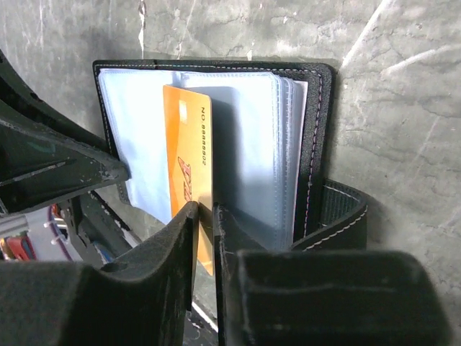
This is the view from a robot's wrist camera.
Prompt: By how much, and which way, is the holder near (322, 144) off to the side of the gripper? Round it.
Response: Right 4 centimeters.

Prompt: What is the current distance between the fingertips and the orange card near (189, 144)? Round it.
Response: 3 centimeters.

